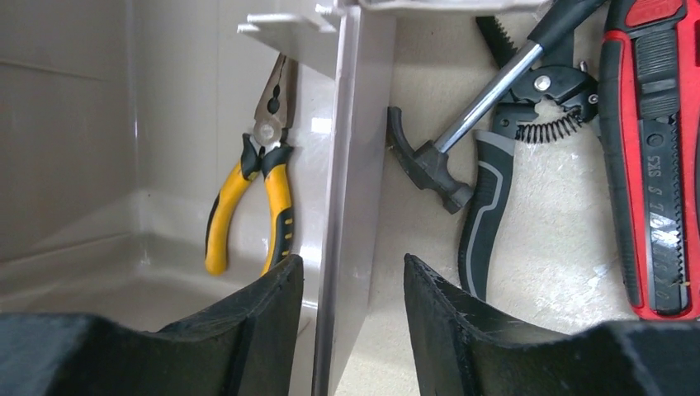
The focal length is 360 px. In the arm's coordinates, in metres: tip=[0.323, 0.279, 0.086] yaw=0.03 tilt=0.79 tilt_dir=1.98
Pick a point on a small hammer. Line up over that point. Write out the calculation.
Small hammer: pixel (433, 165)
Going straight down, the gripper lands at: (393, 236)
Offset right in the image ≈ 0.025 m
Offset up in the image ≈ 0.042 m
Image right, in the arm's axes = (cos(yaw), sin(yaw)) = (cos(0.03), sin(0.03)) = (1.000, 0.030)
Image up, in the arm's axes = (-sin(yaw), cos(yaw)) = (-0.030, 1.000)
Move = offset right · image right + offset up · image up = 0.025 · (1.000, 0.030) + 0.042 · (-0.030, 1.000) = (0.024, 0.043) m
New position = tip + move = (0.323, 0.279) + (0.024, 0.043) = (0.347, 0.322) m
Length of the move = √(0.024² + 0.043²) = 0.049 m
Lined up before the move (within 0.02 m)? 0.049 ≥ 0.02, so no
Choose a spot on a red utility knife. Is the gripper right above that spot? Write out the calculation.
Red utility knife: pixel (656, 165)
Going straight down, the gripper lands at: (393, 236)
Offset right in the image ≈ 0.119 m
Offset up in the image ≈ 0.042 m
Image right, in the arm's axes = (cos(yaw), sin(yaw)) = (cos(0.03), sin(0.03)) = (1.000, 0.030)
Image up, in the arm's axes = (-sin(yaw), cos(yaw)) = (-0.030, 1.000)
Move = offset right · image right + offset up · image up = 0.119 · (1.000, 0.030) + 0.042 · (-0.030, 1.000) = (0.118, 0.046) m
New position = tip + move = (0.323, 0.279) + (0.118, 0.046) = (0.441, 0.325) m
Length of the move = √(0.118² + 0.046²) = 0.127 m
Lined up (within 0.02 m)? 0.127 ≥ 0.02, so no
